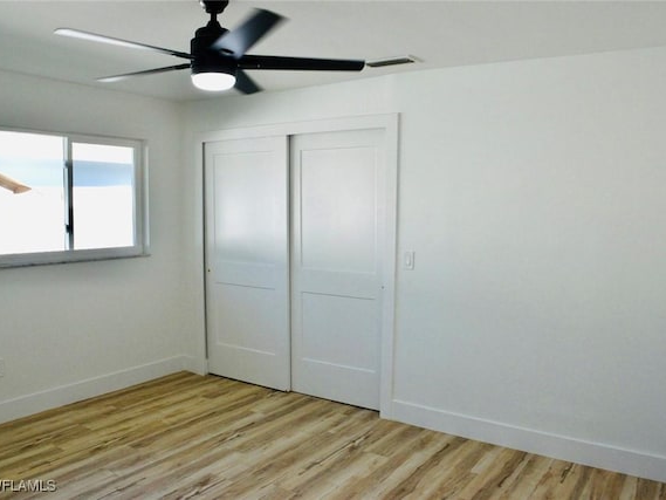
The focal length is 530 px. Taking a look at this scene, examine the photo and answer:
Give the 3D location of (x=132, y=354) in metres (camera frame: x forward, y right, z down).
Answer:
(4.49, -1.66, 0.87)

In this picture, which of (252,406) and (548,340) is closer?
(548,340)

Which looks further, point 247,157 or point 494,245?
point 247,157

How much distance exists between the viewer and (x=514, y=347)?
10.7 feet

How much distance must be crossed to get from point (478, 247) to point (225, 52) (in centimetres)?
196

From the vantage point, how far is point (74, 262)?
4031 mm

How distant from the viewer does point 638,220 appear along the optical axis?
2.86 meters

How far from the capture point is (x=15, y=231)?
12.0 ft

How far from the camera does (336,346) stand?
4075 millimetres

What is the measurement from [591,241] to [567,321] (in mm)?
485

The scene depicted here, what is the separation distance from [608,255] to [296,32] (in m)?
2.08

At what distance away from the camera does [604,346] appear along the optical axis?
2.99 metres

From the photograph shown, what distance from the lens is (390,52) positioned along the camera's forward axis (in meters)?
3.01

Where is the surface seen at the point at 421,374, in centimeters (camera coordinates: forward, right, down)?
(362, 61, 85)

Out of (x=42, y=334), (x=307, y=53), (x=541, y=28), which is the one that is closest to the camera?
(x=541, y=28)

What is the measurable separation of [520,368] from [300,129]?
231cm

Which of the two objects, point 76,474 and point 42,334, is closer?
point 76,474

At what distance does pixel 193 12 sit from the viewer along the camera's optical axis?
2.44 meters

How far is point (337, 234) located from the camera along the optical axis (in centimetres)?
400

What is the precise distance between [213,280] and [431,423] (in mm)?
2260

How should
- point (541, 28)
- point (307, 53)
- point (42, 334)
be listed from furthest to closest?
point (42, 334) > point (307, 53) > point (541, 28)

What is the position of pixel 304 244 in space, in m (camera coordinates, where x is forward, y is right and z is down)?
(4.19, -0.22, -0.05)

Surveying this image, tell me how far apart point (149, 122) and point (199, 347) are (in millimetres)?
1990
